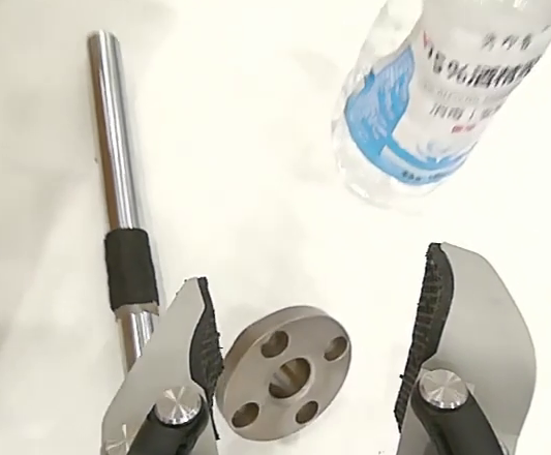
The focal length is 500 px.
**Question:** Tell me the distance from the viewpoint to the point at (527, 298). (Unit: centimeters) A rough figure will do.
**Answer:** 25

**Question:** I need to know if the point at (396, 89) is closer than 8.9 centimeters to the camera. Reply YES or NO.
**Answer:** NO

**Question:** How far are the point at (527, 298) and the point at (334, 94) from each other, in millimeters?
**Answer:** 155

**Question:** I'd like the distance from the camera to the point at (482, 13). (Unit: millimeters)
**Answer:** 152

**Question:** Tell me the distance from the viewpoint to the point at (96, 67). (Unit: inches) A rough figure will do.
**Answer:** 11

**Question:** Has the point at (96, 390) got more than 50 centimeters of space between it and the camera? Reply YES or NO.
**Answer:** NO

